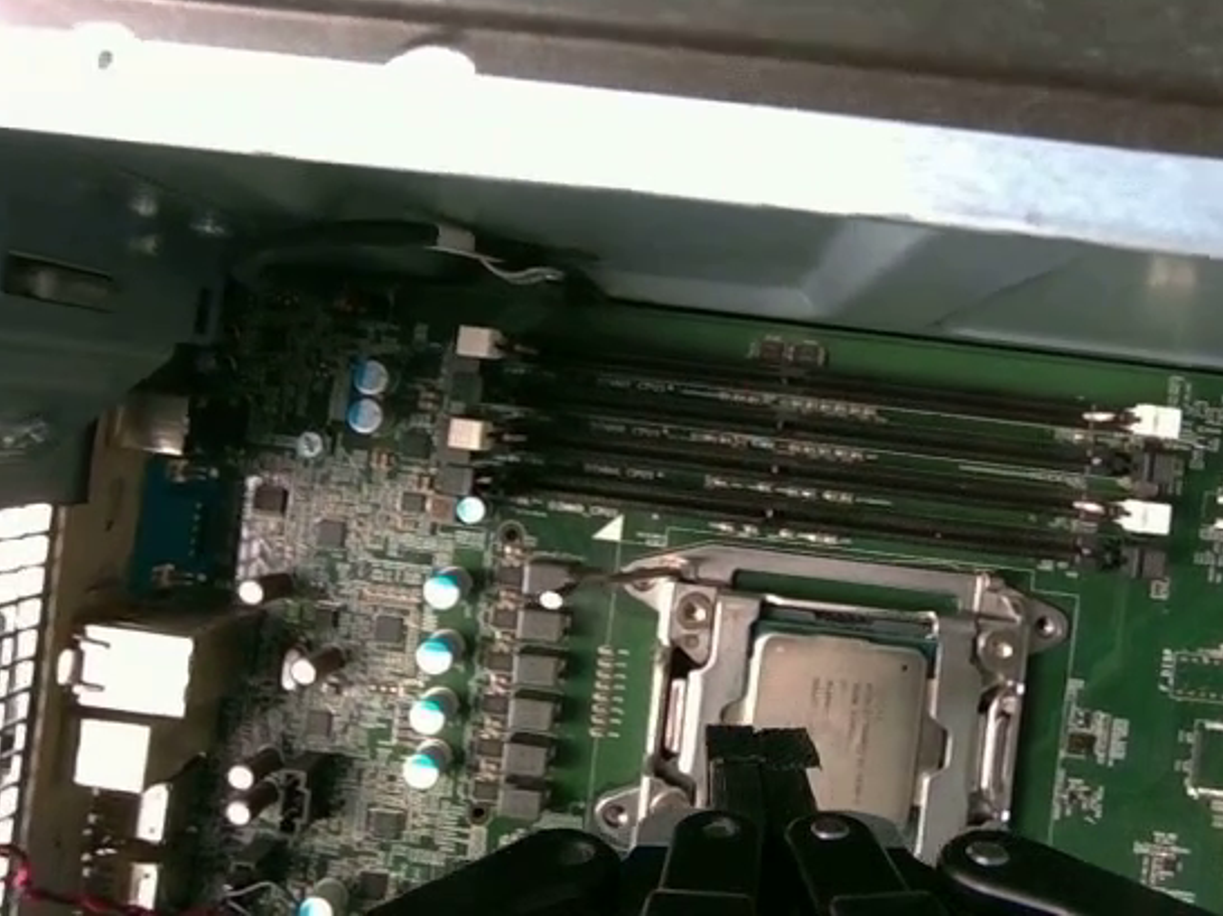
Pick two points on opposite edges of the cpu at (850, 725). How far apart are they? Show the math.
True size ≈ 4.1 cm
Edge pixels: (743, 705), (919, 738)
Apparent size = √((919 - 743)² + (738 - 705)²) = 179 px
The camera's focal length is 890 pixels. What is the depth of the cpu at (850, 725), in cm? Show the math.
Distance from the camera = focal length · true size / apparent size = 890 · 4.1 / 179 = 20.4 cm
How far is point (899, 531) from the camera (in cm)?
20.4
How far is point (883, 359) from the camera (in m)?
0.206
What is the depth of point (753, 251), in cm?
16.0
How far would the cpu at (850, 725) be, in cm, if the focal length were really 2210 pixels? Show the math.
Distance from the camera = focal length · true size / apparent size = 2210 · 4.1 / 179 = 50.6 cm
